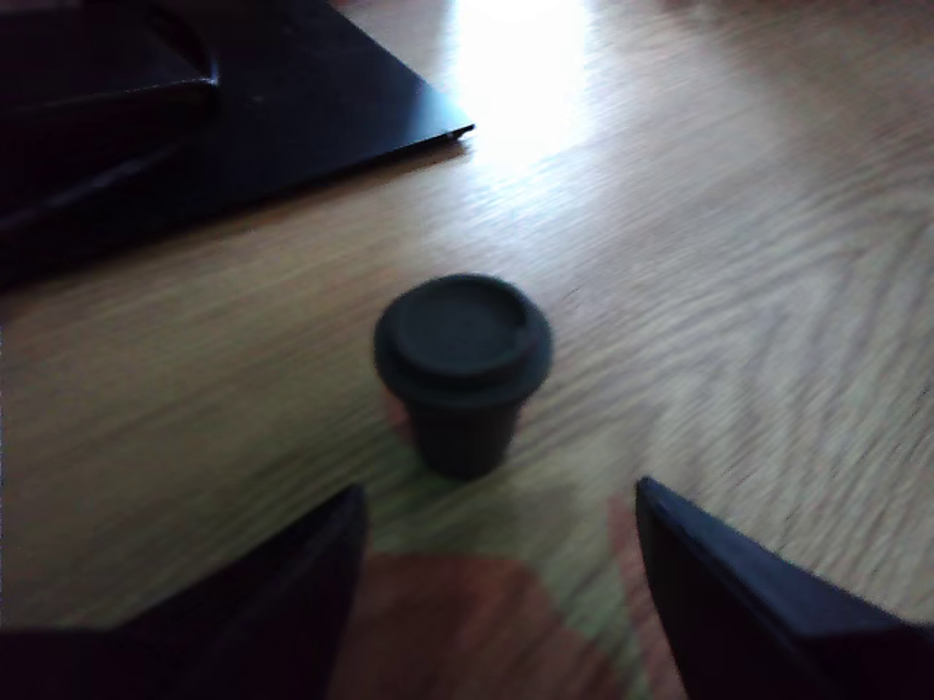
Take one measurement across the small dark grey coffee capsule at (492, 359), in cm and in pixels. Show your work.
Actual size: about 3.3 cm
Endpoints: (401, 405), (550, 330)
Apparent size = sqrt((550 - 401)^2 + (405 - 330)^2) = 167 px
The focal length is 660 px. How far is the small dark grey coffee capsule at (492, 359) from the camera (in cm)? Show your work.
Distance from the camera = focal length * actual size / apparent size = 660 * 3.3 / 167 = 13.0 cm
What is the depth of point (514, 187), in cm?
23.5
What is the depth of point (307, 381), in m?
0.171
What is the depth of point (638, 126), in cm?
26.6
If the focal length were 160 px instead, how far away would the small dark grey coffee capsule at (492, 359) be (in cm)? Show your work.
Distance from the camera = focal length * actual size / apparent size = 160 * 3.3 / 167 = 3.2 cm
